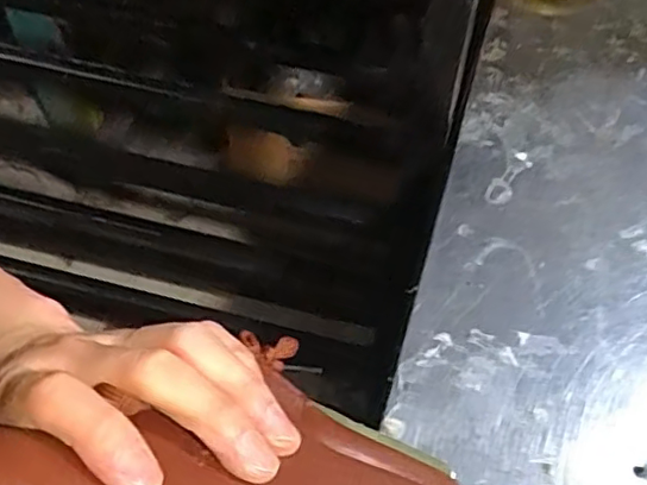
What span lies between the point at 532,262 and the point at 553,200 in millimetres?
60

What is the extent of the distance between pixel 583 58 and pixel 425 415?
13.52 inches

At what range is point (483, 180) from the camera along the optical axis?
0.47 meters

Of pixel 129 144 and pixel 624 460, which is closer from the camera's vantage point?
pixel 624 460

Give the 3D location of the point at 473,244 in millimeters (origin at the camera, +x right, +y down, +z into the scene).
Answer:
(95, 1, 435)

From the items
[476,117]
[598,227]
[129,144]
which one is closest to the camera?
[598,227]

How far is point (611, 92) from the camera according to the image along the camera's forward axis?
1.725 feet

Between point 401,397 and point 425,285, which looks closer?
point 401,397

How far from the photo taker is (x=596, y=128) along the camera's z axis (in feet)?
1.64

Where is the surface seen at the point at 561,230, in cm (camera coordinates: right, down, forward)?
(15.2, -0.8, 43.8)

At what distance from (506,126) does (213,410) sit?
0.35 m

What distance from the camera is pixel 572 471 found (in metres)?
0.33

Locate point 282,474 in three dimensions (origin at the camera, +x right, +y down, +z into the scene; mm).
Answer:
(-15, 85, 251)

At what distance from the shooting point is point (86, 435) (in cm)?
21.6

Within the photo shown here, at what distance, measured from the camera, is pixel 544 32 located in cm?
59.9

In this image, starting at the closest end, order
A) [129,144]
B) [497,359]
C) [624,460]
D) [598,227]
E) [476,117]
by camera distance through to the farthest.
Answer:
[624,460]
[497,359]
[598,227]
[476,117]
[129,144]

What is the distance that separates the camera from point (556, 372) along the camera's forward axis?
1.217 feet

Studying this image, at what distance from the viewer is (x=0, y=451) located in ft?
0.70

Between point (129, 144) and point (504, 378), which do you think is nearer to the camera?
point (504, 378)

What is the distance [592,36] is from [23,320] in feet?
1.58

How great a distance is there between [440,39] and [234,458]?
0.36 m

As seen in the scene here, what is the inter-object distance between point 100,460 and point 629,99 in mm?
460

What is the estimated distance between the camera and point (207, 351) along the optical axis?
10.44 inches
